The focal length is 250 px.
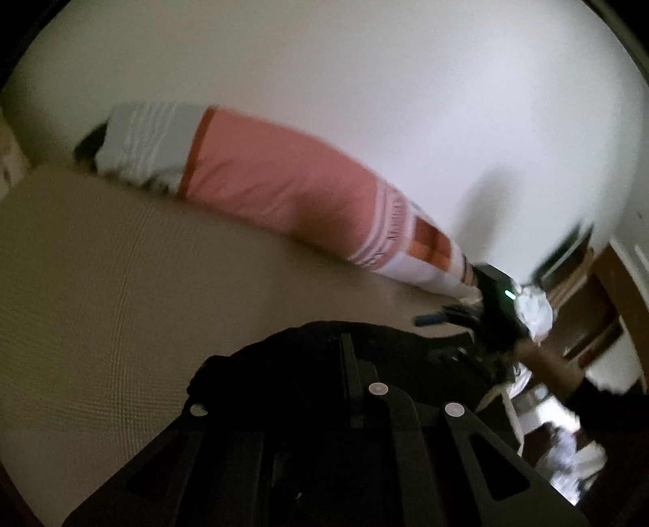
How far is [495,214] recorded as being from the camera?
2.051ft

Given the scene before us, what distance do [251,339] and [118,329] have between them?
0.134 metres

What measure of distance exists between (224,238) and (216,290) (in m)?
0.085

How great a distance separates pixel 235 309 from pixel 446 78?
505mm

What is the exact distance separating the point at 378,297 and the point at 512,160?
0.536 m

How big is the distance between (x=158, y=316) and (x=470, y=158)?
62.6 centimetres

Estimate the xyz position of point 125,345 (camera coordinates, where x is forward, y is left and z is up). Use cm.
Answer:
(15.0, 16.5, -5.9)

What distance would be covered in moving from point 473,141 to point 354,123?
11.43 inches

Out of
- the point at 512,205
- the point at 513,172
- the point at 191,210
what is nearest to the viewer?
the point at 191,210

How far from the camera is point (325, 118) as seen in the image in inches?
13.06

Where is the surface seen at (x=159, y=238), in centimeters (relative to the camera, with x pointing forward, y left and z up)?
(23.5, 18.9, 4.0)

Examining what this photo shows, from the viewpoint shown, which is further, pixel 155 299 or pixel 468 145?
pixel 468 145

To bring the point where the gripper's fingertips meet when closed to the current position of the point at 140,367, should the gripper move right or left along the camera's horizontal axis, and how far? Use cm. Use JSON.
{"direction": "left", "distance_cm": 14.9}

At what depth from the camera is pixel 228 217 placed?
0.331m

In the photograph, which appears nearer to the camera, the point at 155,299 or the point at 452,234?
the point at 155,299

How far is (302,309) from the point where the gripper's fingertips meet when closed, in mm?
187

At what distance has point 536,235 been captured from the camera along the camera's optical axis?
837mm

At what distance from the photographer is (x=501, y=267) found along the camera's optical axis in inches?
36.03

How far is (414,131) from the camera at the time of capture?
38.0 centimetres

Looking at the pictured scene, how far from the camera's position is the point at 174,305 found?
0.205 meters

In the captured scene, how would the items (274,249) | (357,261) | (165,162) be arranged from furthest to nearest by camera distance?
1. (357,261)
2. (274,249)
3. (165,162)

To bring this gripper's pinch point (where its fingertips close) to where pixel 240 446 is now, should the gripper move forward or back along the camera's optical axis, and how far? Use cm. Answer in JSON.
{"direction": "back", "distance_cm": 7.9}

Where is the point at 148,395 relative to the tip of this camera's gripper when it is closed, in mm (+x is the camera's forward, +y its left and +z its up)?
(9, 138, -60)

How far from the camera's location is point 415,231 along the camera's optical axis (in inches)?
17.80

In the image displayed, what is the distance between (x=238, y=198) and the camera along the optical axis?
0.312 meters

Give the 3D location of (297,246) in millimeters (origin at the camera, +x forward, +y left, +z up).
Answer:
(396, 46, 43)

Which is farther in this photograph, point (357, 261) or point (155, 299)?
point (357, 261)
